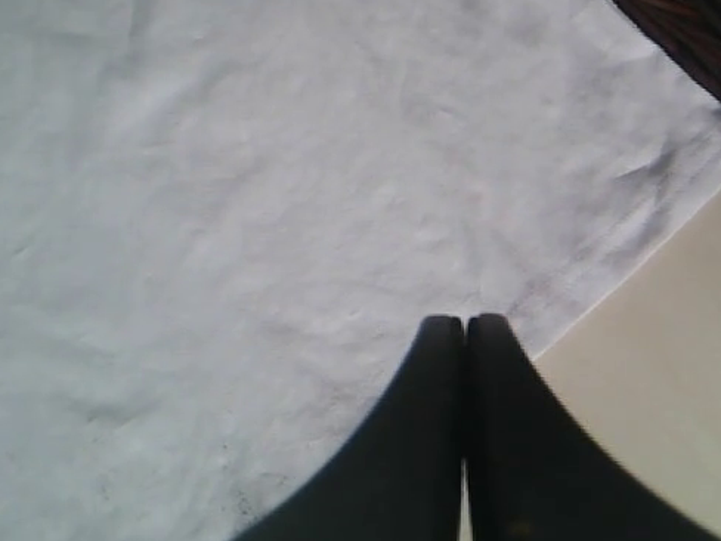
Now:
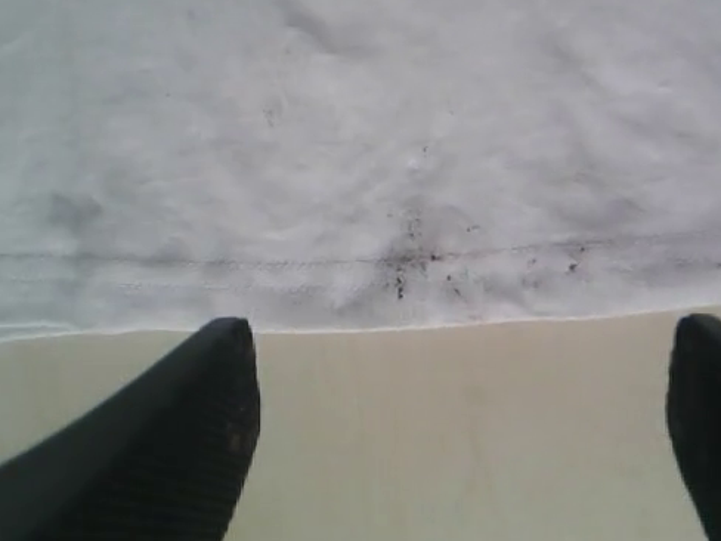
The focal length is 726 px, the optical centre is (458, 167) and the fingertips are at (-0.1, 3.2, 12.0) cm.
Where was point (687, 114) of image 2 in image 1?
[378, 321]
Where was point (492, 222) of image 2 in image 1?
[294, 467]
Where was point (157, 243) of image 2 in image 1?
out of view
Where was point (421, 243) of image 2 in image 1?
[254, 513]
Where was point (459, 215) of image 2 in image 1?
[271, 476]
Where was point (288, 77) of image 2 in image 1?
[104, 456]
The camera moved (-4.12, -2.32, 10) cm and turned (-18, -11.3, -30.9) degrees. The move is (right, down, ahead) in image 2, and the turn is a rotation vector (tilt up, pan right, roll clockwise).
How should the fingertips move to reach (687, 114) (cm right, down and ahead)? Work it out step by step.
Same point in image 1: (378, 321)
Lens distortion: small
Without the rotation = (378, 321) rotated by (18, 11.3, 30.9) degrees = (510, 76)
Disparity in x = 510 - 687 = -177 px
Pixels from centre = 510 - 458 = 52 px
Depth = (focal length × move right - pixels from centre × move ahead) / disparity = (726 × (-4.12) - 52 × 10) / (-177) = (-2991.12 - 520) / (-177) = -3511.12 / (-177) = 19.8 cm
Right of the camera = (x - centre x) × depth / focal length = (687 - 458) × 19.8 / 726 = 6.2 cm
Down from the camera = (y - centre y) × depth / focal length = (114 - 167) × 19.8 / 726 = -1.4 cm
From the fingertips = (right, down, depth) - fingertips = (6.2, -1.4, 19.8) - (-0.1, 3.2, 12.0) = (6.3, -4.6, 7.8) cm
If I closed now, would that point be between the fingertips? no
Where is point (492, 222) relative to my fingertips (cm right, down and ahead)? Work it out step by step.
Same point in image 1: (294, 467)
Lens distortion: small
Without the rotation = (294, 467) rotated by (18, 11.3, 30.9) degrees = (379, 150)
Disparity in x = 379 - 492 = -113 px
Pixels from centre = 379 - 458 = -79 px
Depth = (focal length × move right - pixels from centre × move ahead) / disparity = (726 × (-4.12) - (-79) × 10) / (-113) = (-2991.12 - (-790)) / (-113) = -2201.12 / (-113) = 19.5 cm
Right of the camera = (x - centre x) × depth / focal length = (492 - 458) × 19.5 / 726 = 0.9 cm
Down from the camera = (y - centre y) × depth / focal length = (222 - 167) × 19.5 / 726 = 1.5 cm
From the fingertips = (right, down, depth) - fingertips = (0.9, 1.5, 19.5) - (-0.1, 3.2, 12.0) = (1.0, -1.7, 7.5) cm
If I closed now, would that point be between the fingertips? no
